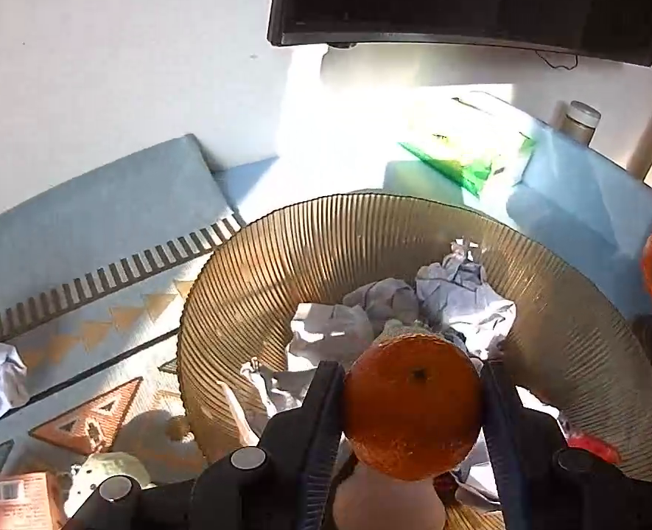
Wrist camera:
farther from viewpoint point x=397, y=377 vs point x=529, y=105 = point x=529, y=105
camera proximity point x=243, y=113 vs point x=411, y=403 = point x=411, y=403
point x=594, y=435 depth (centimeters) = 22
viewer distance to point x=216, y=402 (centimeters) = 19
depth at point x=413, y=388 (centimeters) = 11
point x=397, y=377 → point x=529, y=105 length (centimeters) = 78
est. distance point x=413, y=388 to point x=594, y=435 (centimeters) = 19
